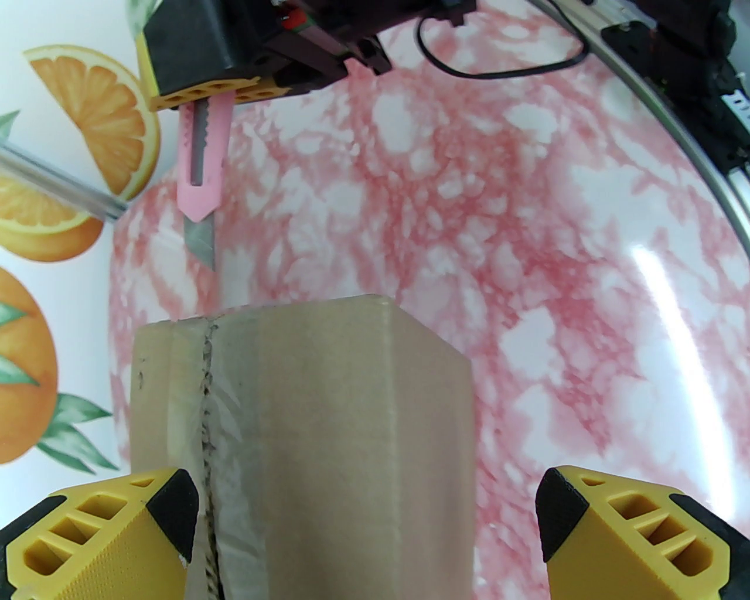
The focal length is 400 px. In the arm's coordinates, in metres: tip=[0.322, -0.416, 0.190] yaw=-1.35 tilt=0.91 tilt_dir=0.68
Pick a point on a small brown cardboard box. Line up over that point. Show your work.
Small brown cardboard box: at (319, 426)
Spot straight below the gripper: (474, 445)
Offset right in the picture: about -0.021 m
Offset up in the picture: about 0.015 m
Picture right, in the arm's axes = (cos(yaw), sin(yaw)) = (cos(-1.35), sin(-1.35)) = (0.219, -0.976)
Picture up, in the arm's axes = (-sin(yaw), cos(yaw)) = (0.976, 0.219)
Move = offset right * picture right + offset up * picture up = -0.021 * (0.219, -0.976) + 0.015 * (0.976, 0.219) = (0.010, 0.024) m
New position = tip + move = (0.322, -0.416) + (0.010, 0.024) = (0.332, -0.392) m
Distance to move = sqrt(0.010^2 + 0.024^2) = 0.026 m
Already lined up (within 0.02 m)? 0.026 >= 0.02, so no
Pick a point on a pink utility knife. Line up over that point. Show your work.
Pink utility knife: at (207, 117)
Spot straight below the gripper: (474, 445)
Offset right in the picture: about -0.061 m
Offset up in the picture: about 0.137 m
Picture right, in the arm's axes = (cos(yaw), sin(yaw)) = (cos(-1.35), sin(-1.35)) = (0.219, -0.976)
Picture up, in the arm's axes = (-sin(yaw), cos(yaw)) = (0.976, 0.219)
Move = offset right * picture right + offset up * picture up = -0.061 * (0.219, -0.976) + 0.137 * (0.976, 0.219) = (0.120, 0.090) m
New position = tip + move = (0.322, -0.416) + (0.120, 0.090) = (0.442, -0.326) m
Distance to move = sqrt(0.120^2 + 0.090^2) = 0.150 m
Already lined up (within 0.02 m)? 0.150 >= 0.02, so no
